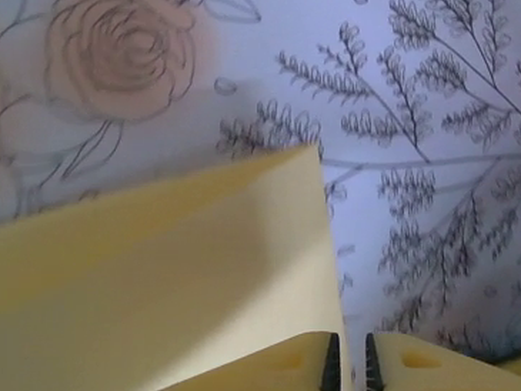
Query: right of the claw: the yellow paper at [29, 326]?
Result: no
